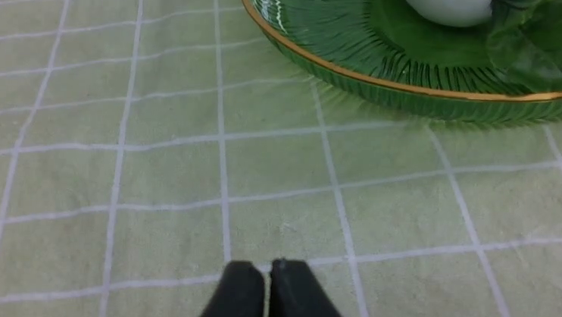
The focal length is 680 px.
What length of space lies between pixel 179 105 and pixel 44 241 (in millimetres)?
98

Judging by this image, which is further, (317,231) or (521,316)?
(317,231)

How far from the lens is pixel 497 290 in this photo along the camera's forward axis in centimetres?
25.1

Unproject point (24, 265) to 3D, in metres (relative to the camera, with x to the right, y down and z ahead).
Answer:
(-0.102, 0.043, 0.271)

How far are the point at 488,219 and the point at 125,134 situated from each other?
0.551 ft

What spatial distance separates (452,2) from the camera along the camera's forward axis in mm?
344

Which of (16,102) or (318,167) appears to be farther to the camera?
(16,102)

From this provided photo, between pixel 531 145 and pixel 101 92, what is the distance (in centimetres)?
21.0

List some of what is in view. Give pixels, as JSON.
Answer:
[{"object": "green plate", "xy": [294, 42]}]

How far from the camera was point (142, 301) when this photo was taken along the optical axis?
256 mm

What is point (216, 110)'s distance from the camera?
33.5 centimetres

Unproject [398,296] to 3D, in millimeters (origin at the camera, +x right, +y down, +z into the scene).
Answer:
(43, 50, 252)

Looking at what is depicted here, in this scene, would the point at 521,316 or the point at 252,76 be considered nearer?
the point at 521,316

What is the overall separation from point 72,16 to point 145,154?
14.3 centimetres

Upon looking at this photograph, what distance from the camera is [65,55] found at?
37.8 cm

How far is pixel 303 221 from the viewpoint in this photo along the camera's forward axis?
279 mm

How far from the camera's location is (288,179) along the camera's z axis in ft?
0.98

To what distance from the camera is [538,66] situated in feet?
1.08
